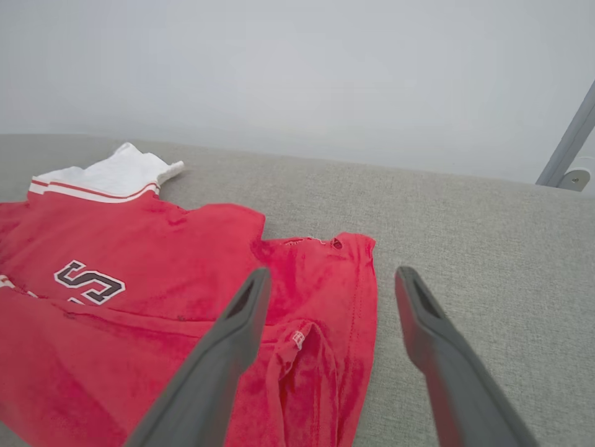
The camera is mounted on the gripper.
<question>i need the depth for the spot at pixel (185, 150)
Reply in plain English.</question>
<answer>The distance between the camera and the spot at pixel (185, 150) comes out to 43.9 cm.</answer>
<question>Let me know the depth of the spot at pixel (423, 209). Reply in plain English.</question>
<answer>Judging by eye, the spot at pixel (423, 209) is 31.6 cm from the camera.</answer>
<question>Need the closer of the spot at pixel (124, 212) and the spot at pixel (66, 375) to the camera. Reply in plain English.</question>
<answer>In the depth comparison of the spot at pixel (124, 212) and the spot at pixel (66, 375), the closer one is the spot at pixel (66, 375).</answer>
<question>The spot at pixel (385, 198) or the spot at pixel (400, 161): which one is nearer the camera? Reply in plain English.</question>
<answer>Comparing the spot at pixel (385, 198) and the spot at pixel (400, 161), the smaller distance from the camera belongs to the spot at pixel (385, 198).</answer>
<question>dist the spot at pixel (385, 198) to the spot at pixel (66, 375)? Reply in plain English.</question>
<answer>The spot at pixel (385, 198) and the spot at pixel (66, 375) sit about 30.4 cm from each other.</answer>
<question>What's the spatial distance between the spot at pixel (124, 212) and the spot at pixel (185, 150)? Reply in plain English.</question>
<answer>Taking depth into account, the spot at pixel (124, 212) and the spot at pixel (185, 150) are 14.8 cm apart.</answer>
<question>What is the distance between the camera and the spot at pixel (569, 403)? Reply in plain English.</question>
<answer>The distance between the camera and the spot at pixel (569, 403) comes out to 18.2 cm.</answer>
<question>I'm wondering how far the spot at pixel (569, 403) is from the spot at pixel (423, 209). Reply in plain English.</question>
<answer>The spot at pixel (569, 403) lies at a distance from the spot at pixel (423, 209) of about 19.5 cm.</answer>
